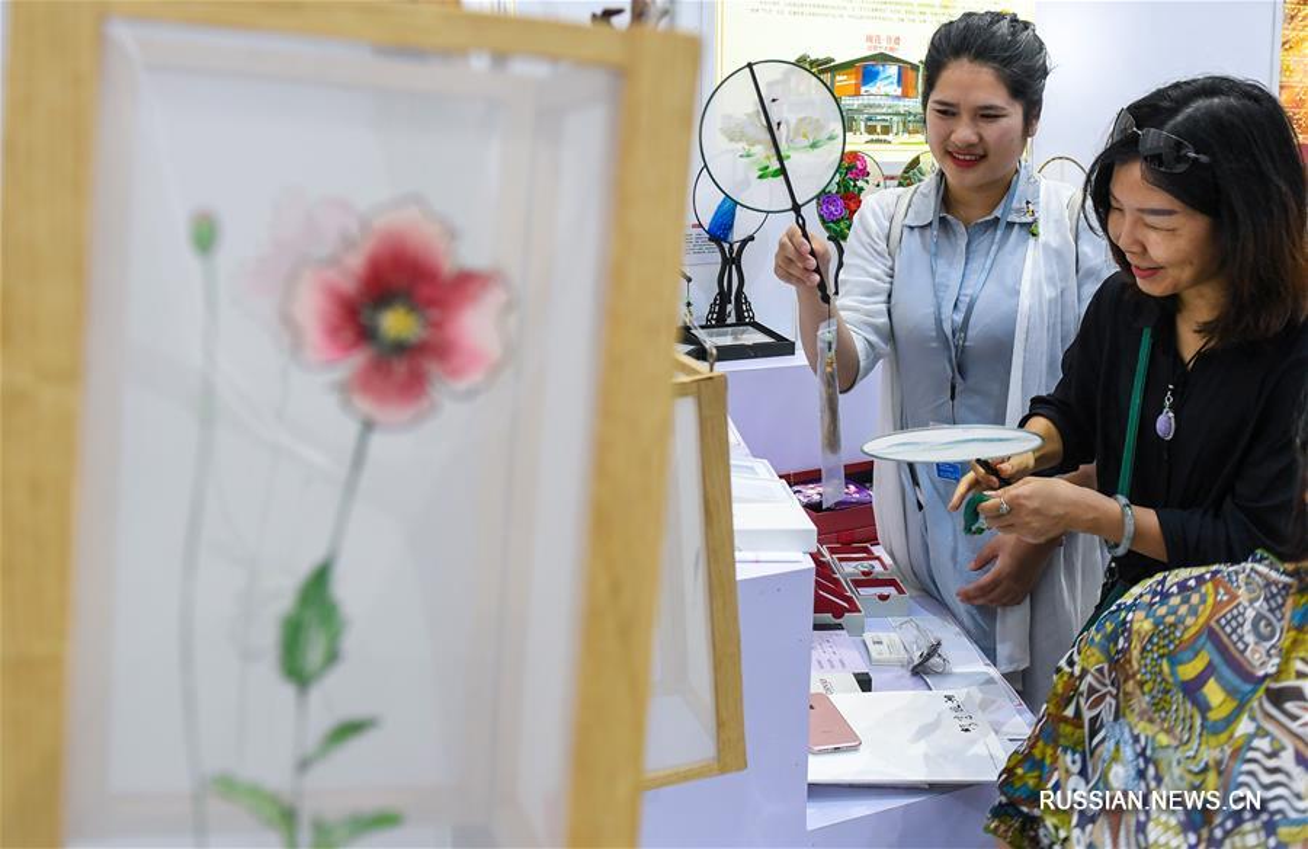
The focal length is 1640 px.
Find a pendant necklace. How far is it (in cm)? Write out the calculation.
Location: (1167, 400)
Opposite edges: (1159, 436), (1205, 340)
Apparent size = sqrt((1205 - 1159)^2 + (436 - 340)^2) = 106 px
True size: about 13.1 cm
Depth = focal length * true size / apparent size = 1640 * 13.1 / 106 = 202.7 cm
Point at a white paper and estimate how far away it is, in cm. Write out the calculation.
Location: (911, 742)
Opposite edges: (808, 758), (1003, 742)
Apparent size = sqrt((1003 - 808)^2 + (758 - 742)^2) = 196 px
True size: about 24.4 cm
Depth = focal length * true size / apparent size = 1640 * 24.4 / 196 = 204.2 cm
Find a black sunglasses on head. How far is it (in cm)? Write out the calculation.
Location: (1157, 146)
Opposite edges: (1113, 124), (1206, 163)
Apparent size = sqrt((1206 - 1113)^2 + (163 - 124)^2) = 101 px
True size: about 11.6 cm
Depth = focal length * true size / apparent size = 1640 * 11.6 / 101 = 188.4 cm
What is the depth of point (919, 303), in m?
2.489
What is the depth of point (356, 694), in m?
1.147
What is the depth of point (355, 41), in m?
1.100
